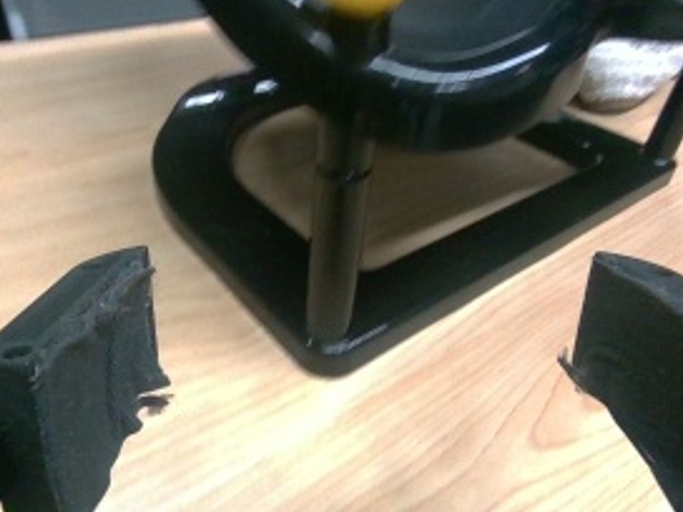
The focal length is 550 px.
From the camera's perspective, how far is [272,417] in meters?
0.18

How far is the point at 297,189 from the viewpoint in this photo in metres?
0.29

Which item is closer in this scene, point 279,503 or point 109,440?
point 109,440

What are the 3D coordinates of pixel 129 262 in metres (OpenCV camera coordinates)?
(-0.037, 0.001, 0.094)

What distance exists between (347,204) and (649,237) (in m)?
0.20

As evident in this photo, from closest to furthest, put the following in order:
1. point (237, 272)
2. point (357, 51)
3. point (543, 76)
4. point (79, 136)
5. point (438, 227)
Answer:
point (357, 51)
point (543, 76)
point (237, 272)
point (438, 227)
point (79, 136)

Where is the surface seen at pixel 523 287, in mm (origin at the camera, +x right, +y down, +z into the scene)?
(79, 14, 242)

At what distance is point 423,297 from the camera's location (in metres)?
0.22

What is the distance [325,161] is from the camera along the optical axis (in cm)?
14.7

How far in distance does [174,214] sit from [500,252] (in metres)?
0.15

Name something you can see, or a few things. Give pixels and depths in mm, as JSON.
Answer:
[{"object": "black stand", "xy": [410, 302], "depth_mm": 213}]

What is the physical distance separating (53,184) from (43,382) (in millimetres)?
245

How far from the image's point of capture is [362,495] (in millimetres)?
160

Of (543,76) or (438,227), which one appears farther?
(438,227)

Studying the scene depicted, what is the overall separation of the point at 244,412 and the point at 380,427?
45mm

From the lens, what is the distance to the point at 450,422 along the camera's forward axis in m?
0.18

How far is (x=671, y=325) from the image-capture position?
0.260 ft

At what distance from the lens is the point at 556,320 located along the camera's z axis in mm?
227
